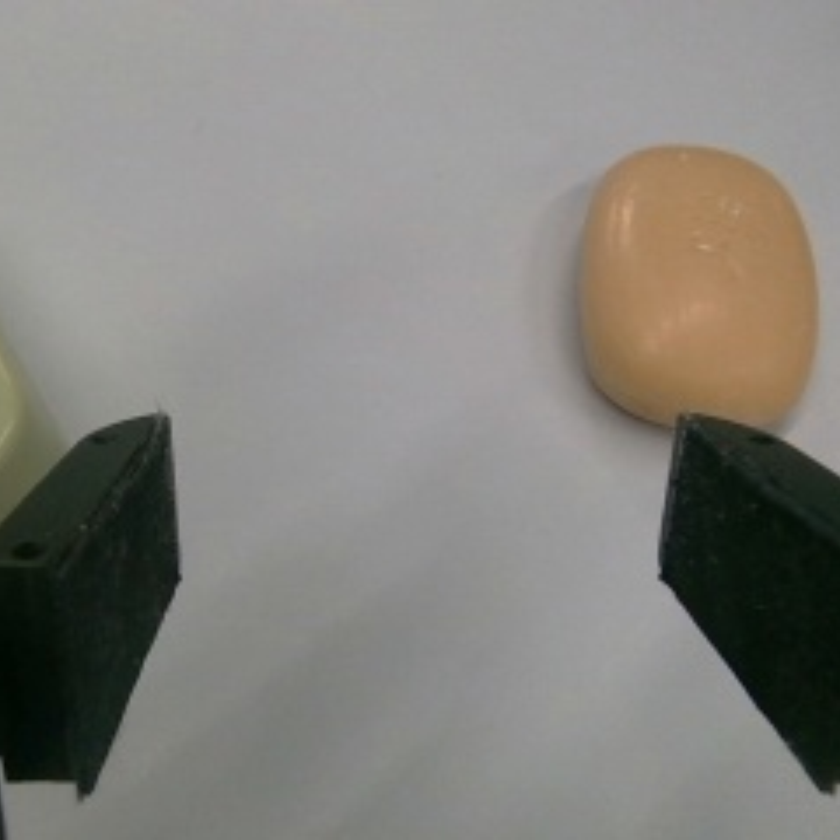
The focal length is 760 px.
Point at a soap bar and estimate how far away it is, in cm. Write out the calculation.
Position in the image: (698, 257)
Opposite edges: (582, 287), (813, 287)
Size in the image = 813 - 582 = 231 px
Actual size ≈ 5.4 cm
Distance from the camera = focal length · actual size / size in the image = 760 · 5.4 / 231 = 17.8 cm
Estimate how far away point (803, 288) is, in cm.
18.2
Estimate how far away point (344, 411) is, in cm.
19.0
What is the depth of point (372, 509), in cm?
17.5
